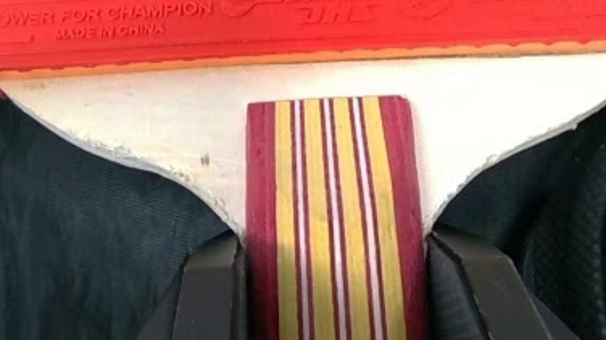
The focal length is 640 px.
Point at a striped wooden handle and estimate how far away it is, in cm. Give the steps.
Pixel: (334, 229)
Opposite edges: (256, 339), (426, 333)
Size in pixels = sqrt((426 - 256)**2 + (339 - 333)**2) = 170 px
True size ~ 2.2 cm
Distance = focal length * true size / size in pixels = 640 * 2.2 / 170 = 8.3 cm
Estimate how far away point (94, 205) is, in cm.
11.6
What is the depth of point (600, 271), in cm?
10.3
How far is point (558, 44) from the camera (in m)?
0.103
